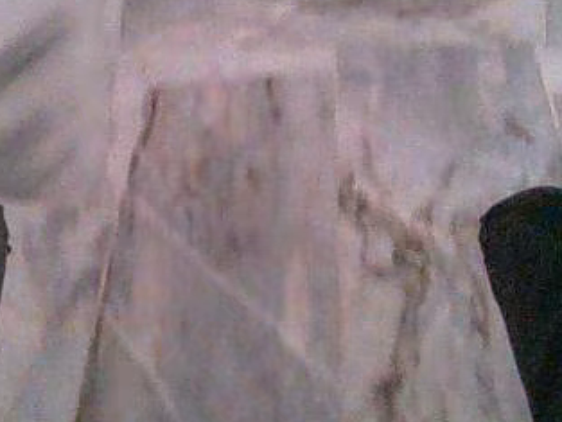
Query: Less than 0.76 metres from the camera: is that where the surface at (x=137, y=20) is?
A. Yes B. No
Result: B
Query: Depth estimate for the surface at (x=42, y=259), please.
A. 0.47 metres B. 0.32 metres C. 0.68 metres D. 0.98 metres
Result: D
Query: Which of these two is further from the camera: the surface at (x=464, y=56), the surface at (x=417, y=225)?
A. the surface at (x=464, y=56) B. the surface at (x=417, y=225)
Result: A
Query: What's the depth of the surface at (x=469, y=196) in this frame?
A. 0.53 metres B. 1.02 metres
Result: B
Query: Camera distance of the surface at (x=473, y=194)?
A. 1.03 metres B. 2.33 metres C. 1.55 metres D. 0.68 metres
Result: A
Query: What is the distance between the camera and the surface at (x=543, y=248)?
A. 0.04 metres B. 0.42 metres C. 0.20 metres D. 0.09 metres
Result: D
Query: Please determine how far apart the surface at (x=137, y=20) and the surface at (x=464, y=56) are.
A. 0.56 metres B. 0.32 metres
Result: A
